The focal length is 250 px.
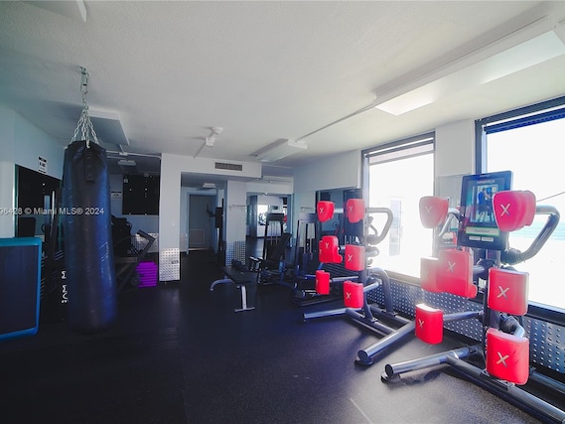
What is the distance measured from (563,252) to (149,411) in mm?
4035

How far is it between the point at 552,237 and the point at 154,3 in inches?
151

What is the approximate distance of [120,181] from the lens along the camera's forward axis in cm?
746

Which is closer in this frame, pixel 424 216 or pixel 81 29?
pixel 81 29

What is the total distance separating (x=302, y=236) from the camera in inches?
214

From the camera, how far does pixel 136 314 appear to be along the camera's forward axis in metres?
3.63

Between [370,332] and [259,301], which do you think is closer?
[370,332]

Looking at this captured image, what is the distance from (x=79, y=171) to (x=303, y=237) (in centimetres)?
414

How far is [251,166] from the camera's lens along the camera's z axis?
6.21 m

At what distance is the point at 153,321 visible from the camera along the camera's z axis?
3.38 metres

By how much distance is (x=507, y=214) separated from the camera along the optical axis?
1502 millimetres

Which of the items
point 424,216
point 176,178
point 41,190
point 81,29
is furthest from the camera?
point 176,178

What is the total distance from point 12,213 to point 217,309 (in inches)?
114

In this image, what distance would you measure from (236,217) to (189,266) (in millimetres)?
1845

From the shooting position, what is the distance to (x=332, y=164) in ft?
17.2

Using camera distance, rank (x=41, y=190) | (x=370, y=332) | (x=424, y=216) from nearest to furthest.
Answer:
(x=424, y=216) < (x=370, y=332) < (x=41, y=190)

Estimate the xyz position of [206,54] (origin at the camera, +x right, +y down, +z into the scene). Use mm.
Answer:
(-551, -1157, 1849)

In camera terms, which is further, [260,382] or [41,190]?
[41,190]

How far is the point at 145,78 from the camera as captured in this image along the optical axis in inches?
88.7

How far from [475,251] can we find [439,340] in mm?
1420

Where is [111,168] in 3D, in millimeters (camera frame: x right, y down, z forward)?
(-4432, -1144, 6735)

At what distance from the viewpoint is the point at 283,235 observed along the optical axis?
5.14 metres

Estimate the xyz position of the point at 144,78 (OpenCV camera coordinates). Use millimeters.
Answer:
(-1204, -1172, 2252)
